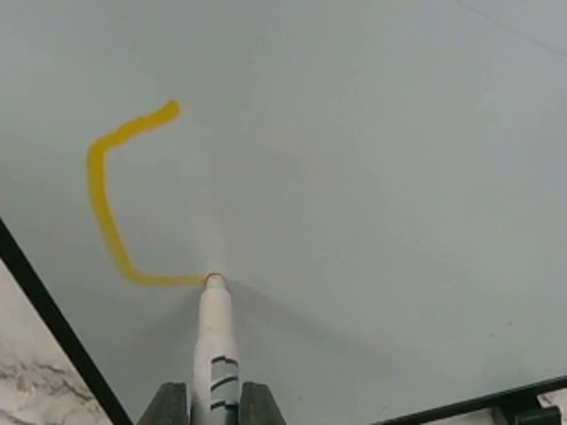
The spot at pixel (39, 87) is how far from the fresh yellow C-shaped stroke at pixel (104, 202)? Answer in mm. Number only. 31
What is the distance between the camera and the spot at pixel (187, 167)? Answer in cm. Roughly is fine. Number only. 17
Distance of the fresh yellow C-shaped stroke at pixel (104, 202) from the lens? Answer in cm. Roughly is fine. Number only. 17
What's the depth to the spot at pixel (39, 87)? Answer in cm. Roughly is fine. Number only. 15
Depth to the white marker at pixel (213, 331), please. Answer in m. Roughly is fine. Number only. 0.16
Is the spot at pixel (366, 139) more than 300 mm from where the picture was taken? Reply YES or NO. NO.
